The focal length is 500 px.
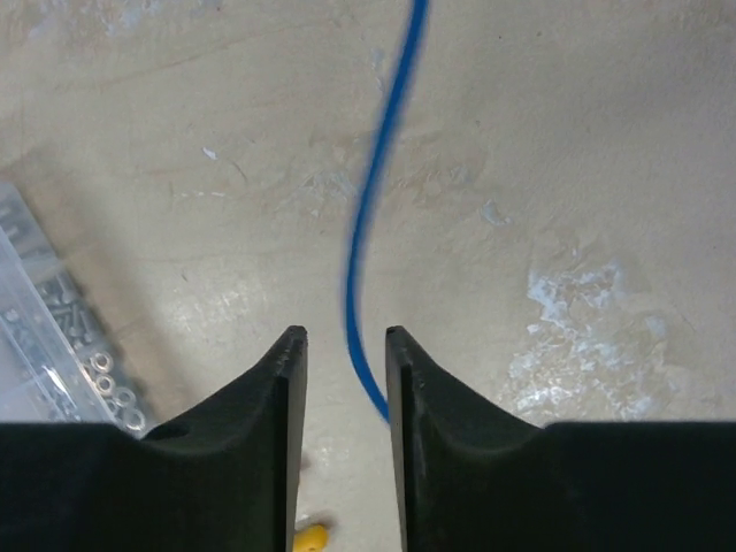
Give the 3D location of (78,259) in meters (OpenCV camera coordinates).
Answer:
(-0.152, -0.009, 0.256)

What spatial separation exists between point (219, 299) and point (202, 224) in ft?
0.127

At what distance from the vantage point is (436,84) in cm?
22.2

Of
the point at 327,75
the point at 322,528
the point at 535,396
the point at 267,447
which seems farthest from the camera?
the point at 322,528

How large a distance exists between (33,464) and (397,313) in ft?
0.711

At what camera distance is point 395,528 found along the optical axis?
270mm

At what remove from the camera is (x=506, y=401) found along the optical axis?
0.249 m

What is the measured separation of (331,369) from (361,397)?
21 mm

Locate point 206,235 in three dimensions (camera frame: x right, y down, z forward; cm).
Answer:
(-8.1, -2.0, 24.6)

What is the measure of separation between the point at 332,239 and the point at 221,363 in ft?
0.295

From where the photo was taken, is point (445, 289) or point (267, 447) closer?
point (267, 447)

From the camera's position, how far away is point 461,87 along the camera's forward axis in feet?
0.725

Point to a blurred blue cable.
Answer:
[358, 230]

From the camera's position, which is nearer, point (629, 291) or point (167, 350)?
point (629, 291)

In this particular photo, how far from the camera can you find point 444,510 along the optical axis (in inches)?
2.37

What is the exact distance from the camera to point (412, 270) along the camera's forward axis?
0.240 m

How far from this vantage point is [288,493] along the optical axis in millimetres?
96

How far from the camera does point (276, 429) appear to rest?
0.081m
